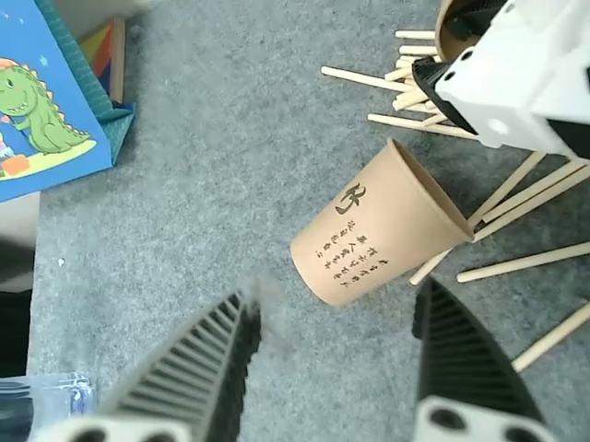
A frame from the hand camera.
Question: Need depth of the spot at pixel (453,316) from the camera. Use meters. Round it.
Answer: The spot at pixel (453,316) sits about 0.11 meters away.

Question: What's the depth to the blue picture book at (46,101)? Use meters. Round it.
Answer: About 0.40 meters.

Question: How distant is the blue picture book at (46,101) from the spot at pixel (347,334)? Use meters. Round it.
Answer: Somewhere around 0.35 meters.

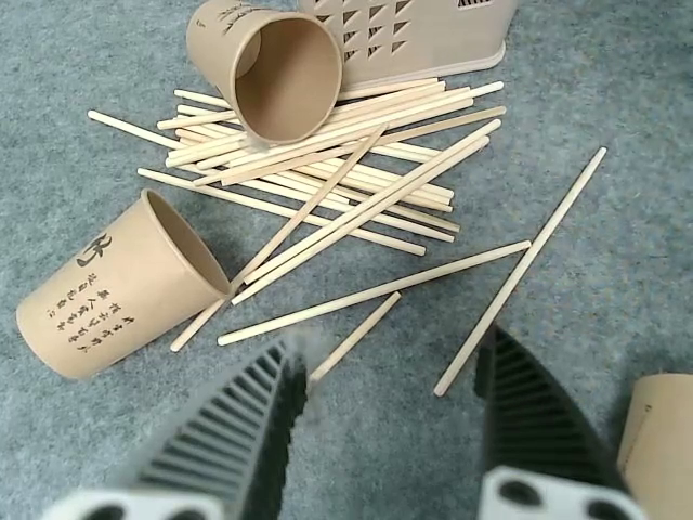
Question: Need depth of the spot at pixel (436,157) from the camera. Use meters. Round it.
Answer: The spot at pixel (436,157) sits about 0.32 meters away.

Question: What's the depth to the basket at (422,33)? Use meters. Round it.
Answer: About 0.31 meters.

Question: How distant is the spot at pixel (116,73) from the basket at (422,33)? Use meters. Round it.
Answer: Somewhere around 0.22 meters.

